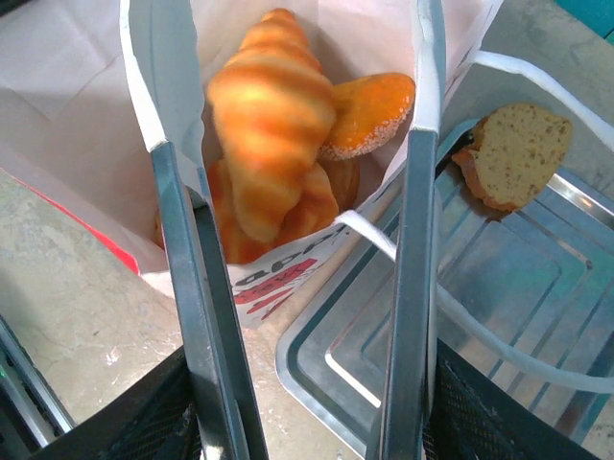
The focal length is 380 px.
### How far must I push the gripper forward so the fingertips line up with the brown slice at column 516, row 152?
around 299 mm

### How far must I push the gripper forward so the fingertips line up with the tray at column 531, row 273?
around 243 mm

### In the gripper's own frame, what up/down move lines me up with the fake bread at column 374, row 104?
up: 29 mm

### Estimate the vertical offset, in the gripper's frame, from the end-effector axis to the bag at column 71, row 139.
up: 25 mm

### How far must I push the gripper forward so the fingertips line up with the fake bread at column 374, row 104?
around 194 mm

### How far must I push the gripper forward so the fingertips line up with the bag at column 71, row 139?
around 118 mm

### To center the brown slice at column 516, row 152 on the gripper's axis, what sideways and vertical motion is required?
right: 204 mm, down: 34 mm

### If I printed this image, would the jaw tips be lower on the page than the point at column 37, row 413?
no

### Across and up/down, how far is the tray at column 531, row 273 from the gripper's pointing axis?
right: 220 mm, down: 141 mm

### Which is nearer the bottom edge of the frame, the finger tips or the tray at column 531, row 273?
the finger tips

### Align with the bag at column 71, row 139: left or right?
left

